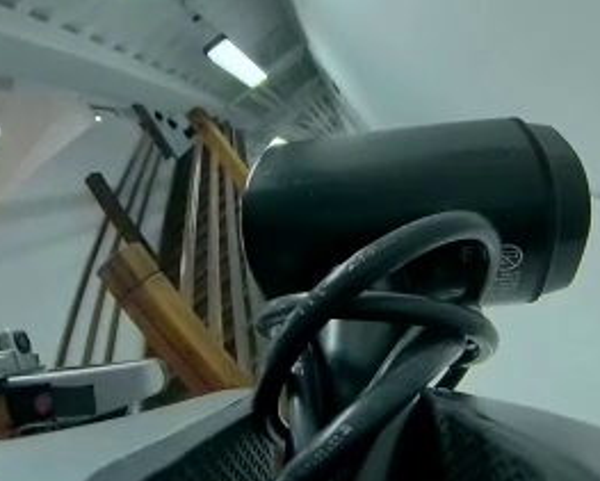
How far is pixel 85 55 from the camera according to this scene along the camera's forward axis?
171.6 cm

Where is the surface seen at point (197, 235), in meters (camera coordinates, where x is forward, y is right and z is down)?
(2.062, -0.619, -0.026)

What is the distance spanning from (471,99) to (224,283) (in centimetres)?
171.5

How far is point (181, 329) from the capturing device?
1.33 meters

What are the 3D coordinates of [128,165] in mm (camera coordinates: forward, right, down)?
(4638, -2430, -1038)

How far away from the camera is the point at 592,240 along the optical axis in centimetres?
36.1

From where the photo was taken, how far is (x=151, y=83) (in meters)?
2.44

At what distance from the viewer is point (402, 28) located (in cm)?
76.2

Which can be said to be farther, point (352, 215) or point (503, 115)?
point (503, 115)

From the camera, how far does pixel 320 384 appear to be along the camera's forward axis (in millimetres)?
100

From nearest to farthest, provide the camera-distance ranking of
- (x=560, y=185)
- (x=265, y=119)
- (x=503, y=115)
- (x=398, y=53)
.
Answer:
1. (x=560, y=185)
2. (x=503, y=115)
3. (x=398, y=53)
4. (x=265, y=119)

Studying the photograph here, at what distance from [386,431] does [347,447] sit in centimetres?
1.3

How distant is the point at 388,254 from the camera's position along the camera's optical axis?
0.306 ft

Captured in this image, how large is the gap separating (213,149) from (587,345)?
338.7 centimetres

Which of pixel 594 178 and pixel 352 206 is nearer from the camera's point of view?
pixel 352 206

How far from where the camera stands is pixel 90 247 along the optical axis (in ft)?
10.83

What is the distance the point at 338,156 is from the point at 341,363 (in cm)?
7.2

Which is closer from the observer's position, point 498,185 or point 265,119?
point 498,185

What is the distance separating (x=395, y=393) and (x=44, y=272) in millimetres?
3466

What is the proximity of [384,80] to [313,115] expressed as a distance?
3397mm

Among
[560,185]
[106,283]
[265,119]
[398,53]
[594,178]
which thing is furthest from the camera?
[265,119]

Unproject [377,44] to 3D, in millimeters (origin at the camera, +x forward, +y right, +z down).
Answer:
(1056, 252, -675)

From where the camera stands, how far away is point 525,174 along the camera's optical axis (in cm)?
10.2
